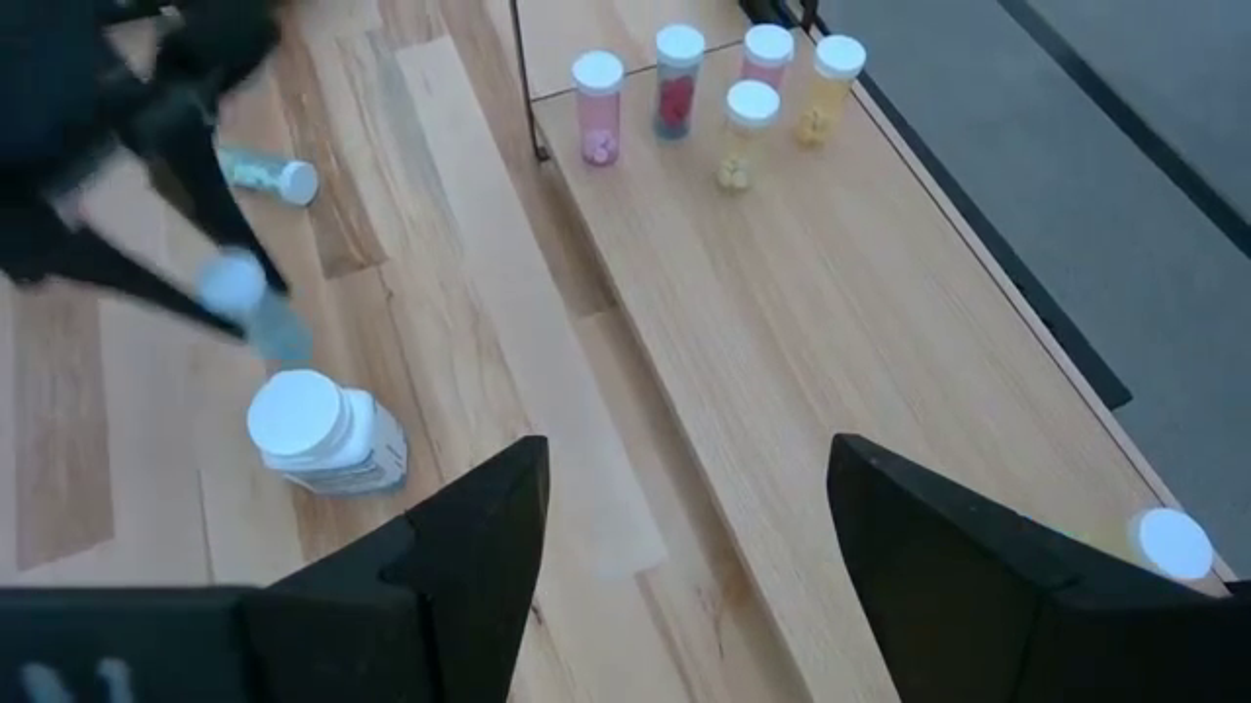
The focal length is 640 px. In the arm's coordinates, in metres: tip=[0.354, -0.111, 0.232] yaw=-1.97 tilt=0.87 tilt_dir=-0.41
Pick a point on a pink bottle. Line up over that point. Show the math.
Pink bottle: at (597, 67)
Spot straight below the gripper: (653, 624)
Error right in the image ≈ -0.031 m
Error up in the image ≈ 0.253 m
Image right, in the arm's axes = (cos(yaw), sin(yaw)) = (cos(-1.97), sin(-1.97)) = (-0.389, -0.921)
Image up, in the arm's axes = (-sin(yaw), cos(yaw)) = (0.921, -0.389)
Move = error right * image right + error up * image up = -0.031 * (-0.389, -0.921) + 0.253 * (0.921, -0.389) = (0.245, -0.070) m
New position = tip + move = (0.354, -0.111) + (0.245, -0.070) = (0.599, -0.181) m
Distance to move = sqrt(0.245^2 + (-0.070)^2) = 0.255 m
Lined up before moving (within 0.02 m)? 0.255 >= 0.02, so no
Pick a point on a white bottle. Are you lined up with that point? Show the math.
White bottle: at (327, 436)
Spot straight below the gripper: (653, 624)
Error right in the image ≈ -0.141 m
Error up in the image ≈ 0.064 m
Image right, in the arm's axes = (cos(yaw), sin(yaw)) = (cos(-1.97), sin(-1.97)) = (-0.389, -0.921)
Image up, in the arm's axes = (-sin(yaw), cos(yaw)) = (0.921, -0.389)
Move = error right * image right + error up * image up = -0.141 * (-0.389, -0.921) + 0.064 * (0.921, -0.389) = (0.114, 0.105) m
New position = tip + move = (0.354, -0.111) + (0.114, 0.105) = (0.468, -0.006) m
Distance to move = sqrt(0.114^2 + 0.105^2) = 0.155 m
Lined up (within 0.02 m)? 0.155 >= 0.02, so no
